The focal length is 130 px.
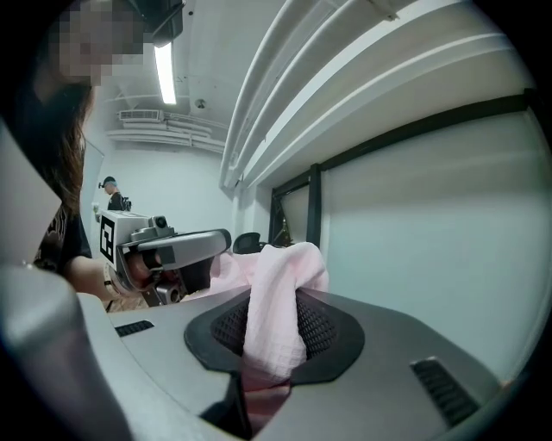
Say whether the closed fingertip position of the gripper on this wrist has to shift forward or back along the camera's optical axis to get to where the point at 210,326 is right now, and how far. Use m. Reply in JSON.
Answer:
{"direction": "back", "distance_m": 0.054}

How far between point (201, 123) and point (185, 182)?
1.227 metres

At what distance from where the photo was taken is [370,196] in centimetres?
77.2

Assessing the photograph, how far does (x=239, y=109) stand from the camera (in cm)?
76.8

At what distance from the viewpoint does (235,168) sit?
5.889ft

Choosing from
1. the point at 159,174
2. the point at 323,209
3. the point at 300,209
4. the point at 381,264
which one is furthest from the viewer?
the point at 159,174

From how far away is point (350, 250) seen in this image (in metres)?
0.889

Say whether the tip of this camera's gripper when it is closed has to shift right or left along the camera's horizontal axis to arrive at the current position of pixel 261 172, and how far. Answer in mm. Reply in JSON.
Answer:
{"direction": "left", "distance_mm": 210}

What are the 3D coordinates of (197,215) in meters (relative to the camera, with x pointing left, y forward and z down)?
(1.592, 2.381, -0.151)

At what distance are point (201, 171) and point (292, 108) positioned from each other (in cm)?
235.4

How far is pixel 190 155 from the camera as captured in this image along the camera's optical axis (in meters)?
2.302

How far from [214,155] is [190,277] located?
311.4cm

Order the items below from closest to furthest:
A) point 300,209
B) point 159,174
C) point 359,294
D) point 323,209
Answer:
1. point 359,294
2. point 323,209
3. point 300,209
4. point 159,174

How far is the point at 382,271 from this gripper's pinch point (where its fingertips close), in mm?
901

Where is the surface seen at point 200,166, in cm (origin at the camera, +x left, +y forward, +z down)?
(160.9, 241.1, -120.4)

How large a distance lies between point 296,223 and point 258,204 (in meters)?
0.630

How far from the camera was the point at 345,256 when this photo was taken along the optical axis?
0.923 metres

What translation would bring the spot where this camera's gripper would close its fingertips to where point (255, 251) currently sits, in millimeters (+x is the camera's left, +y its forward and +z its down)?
(141, 807, 147)

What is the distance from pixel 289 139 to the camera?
110.3 centimetres

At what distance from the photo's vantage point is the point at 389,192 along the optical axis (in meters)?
0.652

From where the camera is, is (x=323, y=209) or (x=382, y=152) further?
(x=323, y=209)

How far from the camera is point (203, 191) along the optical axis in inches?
96.16

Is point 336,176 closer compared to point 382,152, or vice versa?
point 382,152

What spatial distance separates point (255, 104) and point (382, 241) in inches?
99.20

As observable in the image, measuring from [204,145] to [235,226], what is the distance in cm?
175.8

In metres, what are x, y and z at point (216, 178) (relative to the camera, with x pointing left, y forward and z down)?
(1.277, 2.576, -0.959)

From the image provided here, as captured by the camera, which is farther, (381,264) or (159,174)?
(159,174)
